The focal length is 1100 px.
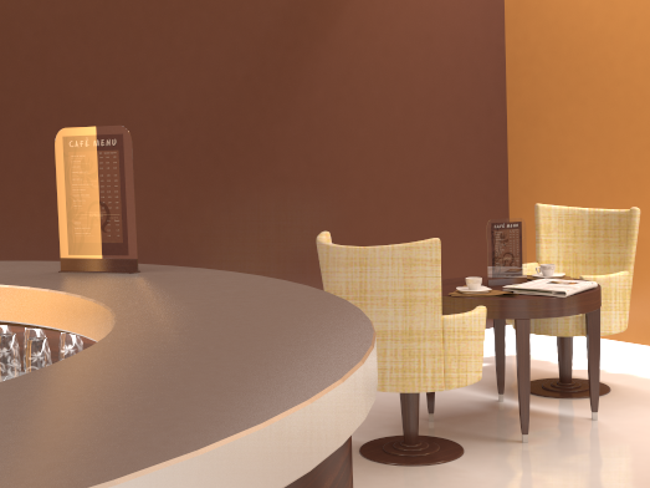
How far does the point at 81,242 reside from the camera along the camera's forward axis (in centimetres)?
313

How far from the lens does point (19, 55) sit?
502 cm

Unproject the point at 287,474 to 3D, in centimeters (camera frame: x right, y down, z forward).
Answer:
(-5, 31, 147)

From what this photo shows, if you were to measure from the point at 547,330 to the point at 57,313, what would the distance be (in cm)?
378

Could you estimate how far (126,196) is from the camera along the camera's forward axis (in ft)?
10.0

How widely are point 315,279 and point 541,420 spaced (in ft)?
5.47

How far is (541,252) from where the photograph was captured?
655cm

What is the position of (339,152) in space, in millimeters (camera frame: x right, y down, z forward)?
(89, -559, 6742)

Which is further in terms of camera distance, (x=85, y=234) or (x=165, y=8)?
(x=165, y=8)

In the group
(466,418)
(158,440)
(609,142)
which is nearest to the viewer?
(158,440)

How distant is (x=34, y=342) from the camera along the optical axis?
280cm

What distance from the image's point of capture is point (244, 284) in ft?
9.04

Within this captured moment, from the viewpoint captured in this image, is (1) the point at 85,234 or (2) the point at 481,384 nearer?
(1) the point at 85,234

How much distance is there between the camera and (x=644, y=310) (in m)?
6.95

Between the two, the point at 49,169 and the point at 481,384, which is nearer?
the point at 49,169

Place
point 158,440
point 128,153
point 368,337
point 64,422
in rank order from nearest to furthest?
point 158,440 → point 64,422 → point 368,337 → point 128,153

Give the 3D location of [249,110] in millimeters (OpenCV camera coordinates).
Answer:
(-432, -760, 6236)

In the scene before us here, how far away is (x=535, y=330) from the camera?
607 centimetres

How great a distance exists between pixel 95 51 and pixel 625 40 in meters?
3.34

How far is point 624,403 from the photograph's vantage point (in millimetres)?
5931

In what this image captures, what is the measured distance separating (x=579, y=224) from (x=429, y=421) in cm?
162

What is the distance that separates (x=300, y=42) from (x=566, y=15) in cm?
187

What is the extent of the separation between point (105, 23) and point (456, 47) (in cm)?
275
